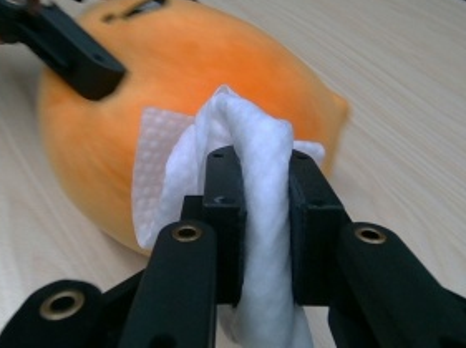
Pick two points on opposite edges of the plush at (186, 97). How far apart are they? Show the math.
Real size ≈ 10.8 cm
Edge pixels: (49, 155), (290, 54)
Size in the image = √((290 − 49)² + (155 − 54)²) = 261 px
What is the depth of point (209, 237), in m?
0.07
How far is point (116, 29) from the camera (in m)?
0.15
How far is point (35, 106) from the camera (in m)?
0.24
